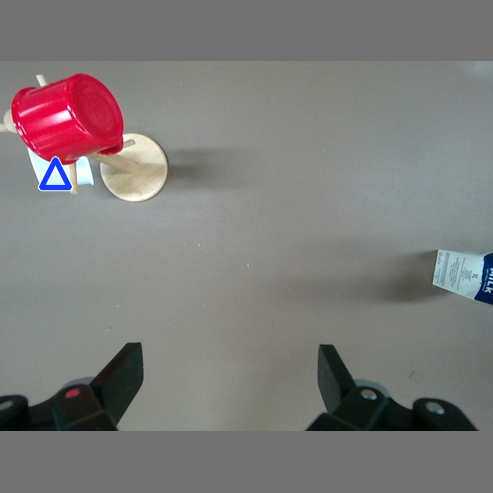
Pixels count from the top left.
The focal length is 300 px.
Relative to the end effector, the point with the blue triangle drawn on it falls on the left.
